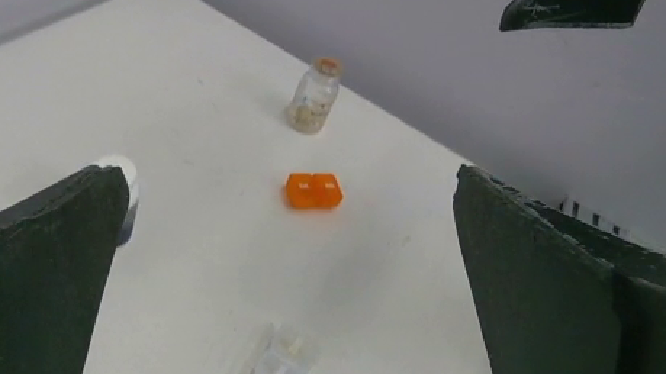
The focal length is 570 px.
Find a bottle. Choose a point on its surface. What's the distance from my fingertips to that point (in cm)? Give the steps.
Where the fingertips would meet: at (285, 177), depth: about 14.9 cm
Bottle: at (318, 89), depth: about 70.4 cm
Forward = object depth - fingertip depth = 70.4 - 14.9 = 55.5 cm
Right of the fingertips: about 4.1 cm
Down from the fingertips: about -4.2 cm
Total distance = sqrt(forward^2 + right^2 + down^2) = sqrt(55.5^2 + 4.1^2 + (-4.2)^2) = 55.8 cm
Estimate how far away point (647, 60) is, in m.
0.68
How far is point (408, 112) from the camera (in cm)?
86.9
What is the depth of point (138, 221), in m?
0.57
